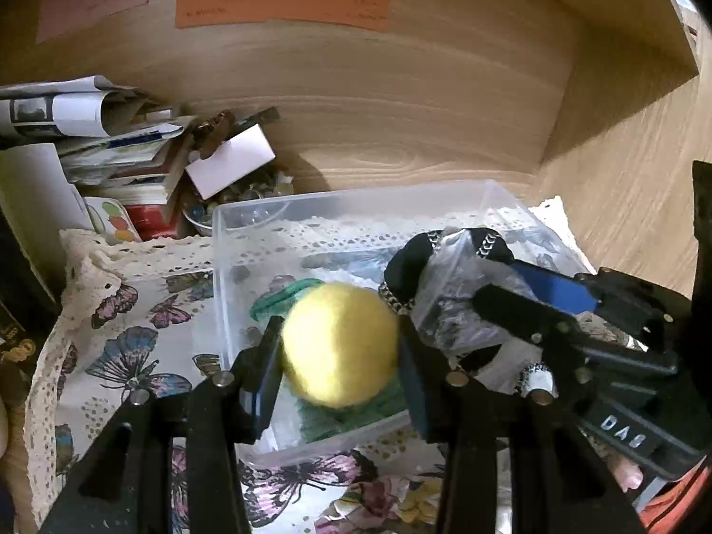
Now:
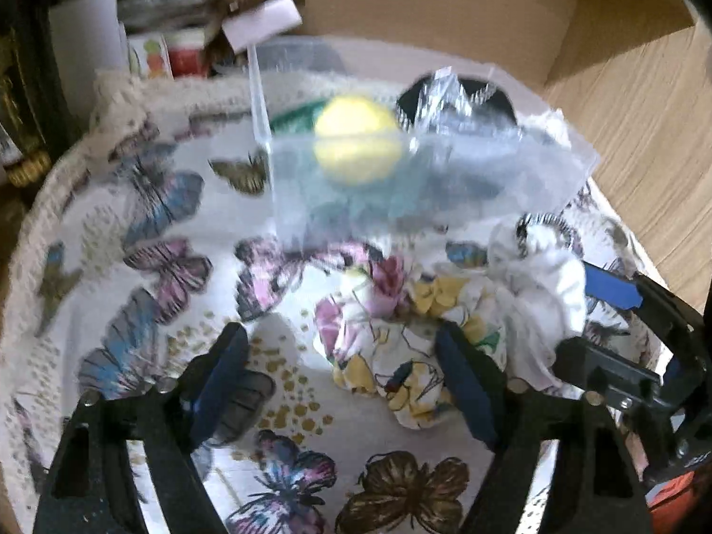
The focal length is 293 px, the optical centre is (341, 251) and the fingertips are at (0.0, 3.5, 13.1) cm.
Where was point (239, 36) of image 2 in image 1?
[207, 182]
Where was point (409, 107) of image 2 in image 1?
[407, 281]
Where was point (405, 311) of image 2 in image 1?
[392, 520]
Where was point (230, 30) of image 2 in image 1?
[195, 175]
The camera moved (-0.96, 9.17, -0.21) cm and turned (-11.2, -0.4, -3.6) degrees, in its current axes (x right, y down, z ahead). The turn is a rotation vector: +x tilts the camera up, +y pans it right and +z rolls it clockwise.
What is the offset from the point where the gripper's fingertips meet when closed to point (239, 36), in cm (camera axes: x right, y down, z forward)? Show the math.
In image 1: (207, 182)
Lens distortion: too large to triangulate
Depth by eye ≈ 20.3 cm
Right of the camera ≈ -9.4 cm
Down from the camera ≈ -19.8 cm
From the fingertips = (right, down, depth) - fingertips = (-9.4, -19.8, 20.3) - (0.0, 3.5, 13.1) = (-9.4, -23.3, 7.2) cm
Would closing now pinch that exact spot? no
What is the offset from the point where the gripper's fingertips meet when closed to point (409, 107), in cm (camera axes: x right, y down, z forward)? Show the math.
In image 1: (407, 281)
Lens distortion: too large to triangulate
Depth by eye ≈ 18.9 cm
Right of the camera ≈ 4.9 cm
Down from the camera ≈ -10.4 cm
From the fingertips = (right, down, depth) - fingertips = (4.9, -10.4, 18.9) - (0.0, 3.5, 13.1) = (4.9, -13.9, 5.8) cm
Would closing now pinch that exact spot? no
